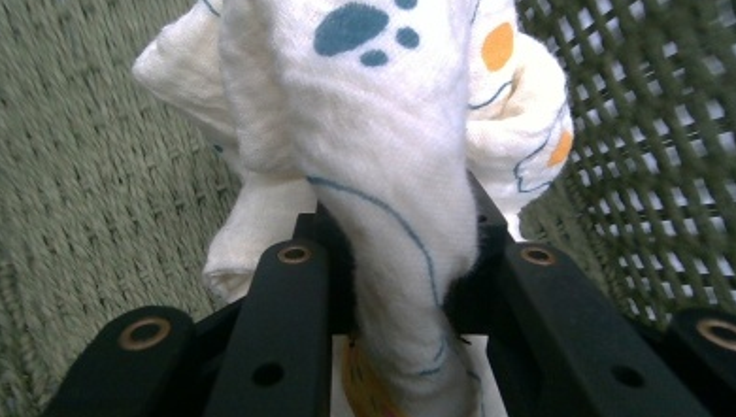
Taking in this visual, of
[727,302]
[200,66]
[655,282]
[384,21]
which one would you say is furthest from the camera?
[655,282]

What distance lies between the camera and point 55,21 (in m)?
0.18

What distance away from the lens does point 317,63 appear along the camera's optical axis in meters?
0.07

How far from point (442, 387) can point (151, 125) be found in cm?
16.4

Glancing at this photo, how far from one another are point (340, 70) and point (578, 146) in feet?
0.51

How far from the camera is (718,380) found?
54 mm

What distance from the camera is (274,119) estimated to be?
9.9cm

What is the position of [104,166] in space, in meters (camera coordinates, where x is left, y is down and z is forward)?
(0.114, -0.018, 0.176)

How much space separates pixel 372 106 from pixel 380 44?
1.1cm

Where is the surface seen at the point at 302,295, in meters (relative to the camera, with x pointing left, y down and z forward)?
(0.011, 0.014, 0.066)

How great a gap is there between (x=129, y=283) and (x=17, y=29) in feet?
0.40

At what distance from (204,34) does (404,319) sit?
0.08 meters

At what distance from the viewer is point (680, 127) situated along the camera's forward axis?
139mm

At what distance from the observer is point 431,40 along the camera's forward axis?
72 millimetres

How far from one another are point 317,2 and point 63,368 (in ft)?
0.59

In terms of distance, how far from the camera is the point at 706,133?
5.17 inches

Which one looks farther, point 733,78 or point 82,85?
point 82,85

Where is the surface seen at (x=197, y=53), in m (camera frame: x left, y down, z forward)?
(0.043, -0.039, 0.101)

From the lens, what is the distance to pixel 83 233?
0.17 m

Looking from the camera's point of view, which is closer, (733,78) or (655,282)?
(733,78)

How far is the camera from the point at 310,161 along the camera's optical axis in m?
0.07

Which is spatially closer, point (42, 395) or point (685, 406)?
point (685, 406)

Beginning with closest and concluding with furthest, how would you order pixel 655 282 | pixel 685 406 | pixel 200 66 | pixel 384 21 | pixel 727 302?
pixel 685 406 → pixel 384 21 → pixel 200 66 → pixel 727 302 → pixel 655 282
